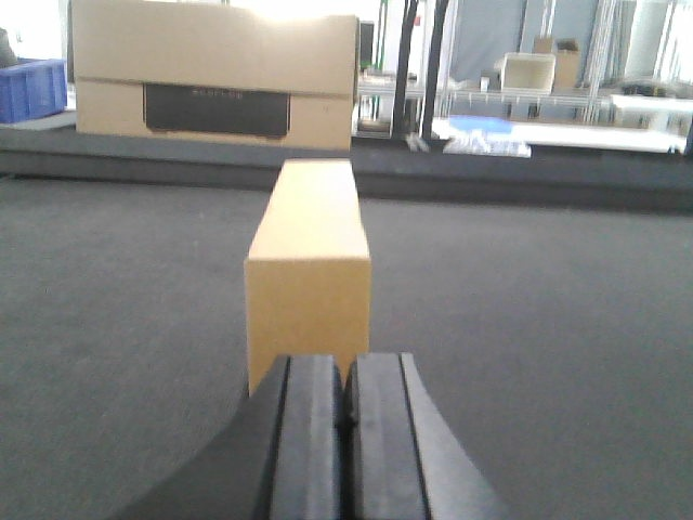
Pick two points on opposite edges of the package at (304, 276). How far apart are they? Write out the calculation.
Real size ~ 5.4 cm
Edge pixels: (245, 276), (370, 276)
Apparent size = 370 - 245 = 125 px
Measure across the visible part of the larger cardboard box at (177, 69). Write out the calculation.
Real size ~ 47.2 cm
Edge pixels: (75, 63), (355, 82)
Apparent size = sqrt((355 - 75)**2 + (82 - 63)**2) = 281 px
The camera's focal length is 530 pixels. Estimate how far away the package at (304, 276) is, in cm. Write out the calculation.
Depth = focal length * real size / apparent size = 530 * 5.4 / 125 = 22.9 cm
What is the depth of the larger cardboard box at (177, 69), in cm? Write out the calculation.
Depth = focal length * real size / apparent size = 530 * 47.2 / 281 = 89.0 cm
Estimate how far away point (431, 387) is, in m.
0.399
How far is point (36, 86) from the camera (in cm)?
174.1
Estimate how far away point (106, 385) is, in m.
0.382
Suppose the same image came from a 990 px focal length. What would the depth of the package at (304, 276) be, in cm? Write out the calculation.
Depth = focal length * real size / apparent size = 990 * 5.4 / 125 = 42.8 cm
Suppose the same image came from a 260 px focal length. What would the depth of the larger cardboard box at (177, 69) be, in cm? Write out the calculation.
Depth = focal length * real size / apparent size = 260 * 47.2 / 281 = 43.7 cm
